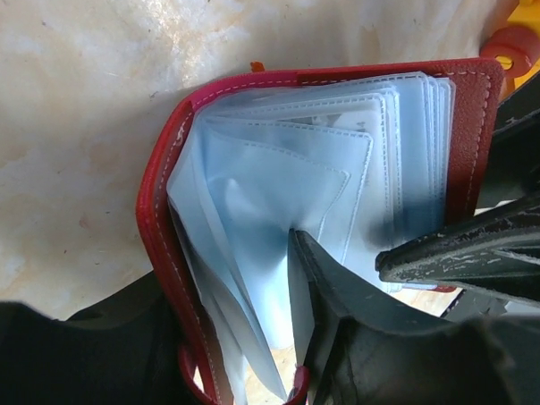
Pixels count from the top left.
Operator: how much left or right till im lined up with the dark red cover at x=476, y=73
[A] right by 6.7 centimetres [B] left by 6.7 centimetres
Robot: [A] right by 6.7 centimetres
Operator: Give me the range from the camera to the dark red cover at x=476, y=73.
[A] 17.4 centimetres [B] 11.3 centimetres [C] 26.9 centimetres
Robot: [B] 11.3 centimetres
